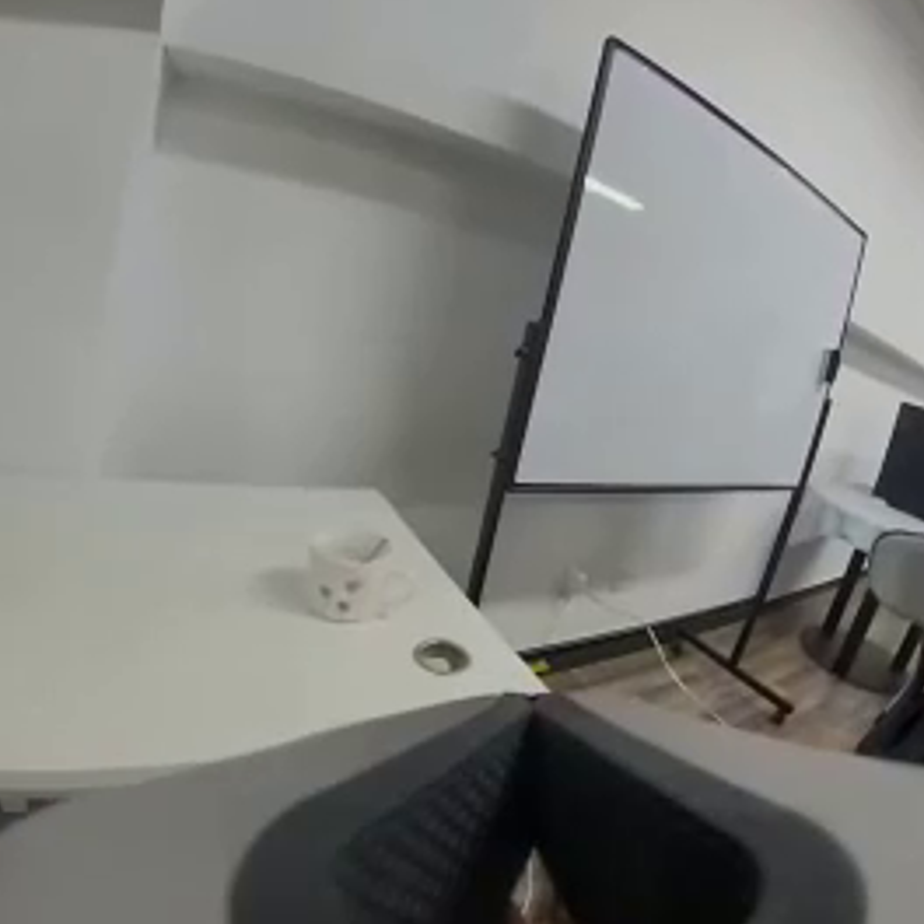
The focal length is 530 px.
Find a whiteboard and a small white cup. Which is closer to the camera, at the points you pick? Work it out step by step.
Whiteboard: pixel (705, 278), depth ≈ 113.1 cm
Small white cup: pixel (355, 582), depth ≈ 57.8 cm
Depths: 57.8 < 113.1
Closer to the camera: small white cup
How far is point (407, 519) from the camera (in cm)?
129.2
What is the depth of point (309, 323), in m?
1.039
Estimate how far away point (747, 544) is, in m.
2.124
